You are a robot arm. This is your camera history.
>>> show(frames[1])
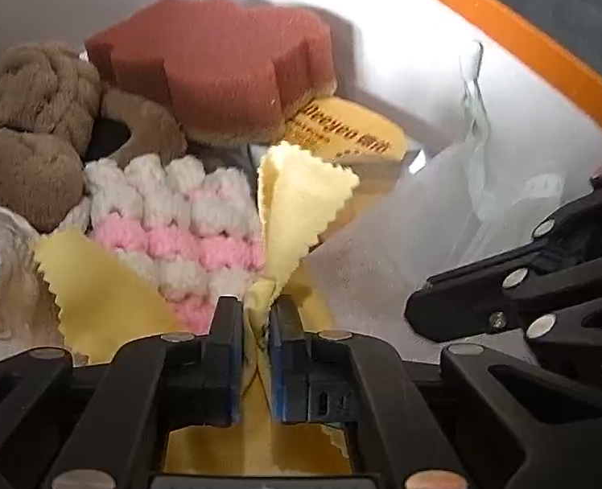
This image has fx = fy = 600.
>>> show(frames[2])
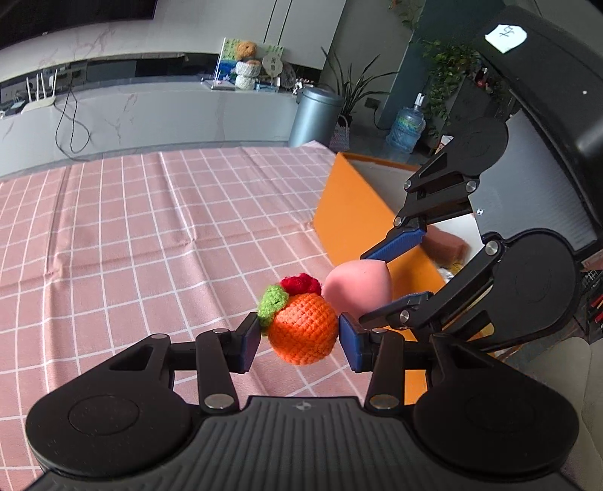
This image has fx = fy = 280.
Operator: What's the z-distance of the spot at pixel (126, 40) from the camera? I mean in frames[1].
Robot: about 257 mm
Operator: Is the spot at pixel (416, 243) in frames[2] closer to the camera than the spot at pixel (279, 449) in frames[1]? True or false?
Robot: false
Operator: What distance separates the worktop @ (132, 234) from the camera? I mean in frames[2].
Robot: about 291 mm
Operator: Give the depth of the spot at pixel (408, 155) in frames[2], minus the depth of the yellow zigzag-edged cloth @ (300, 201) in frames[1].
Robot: 2092 mm
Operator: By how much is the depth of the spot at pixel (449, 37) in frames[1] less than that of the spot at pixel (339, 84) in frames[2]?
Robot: 1557 mm
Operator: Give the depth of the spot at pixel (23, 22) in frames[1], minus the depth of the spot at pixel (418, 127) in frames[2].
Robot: -1866 mm
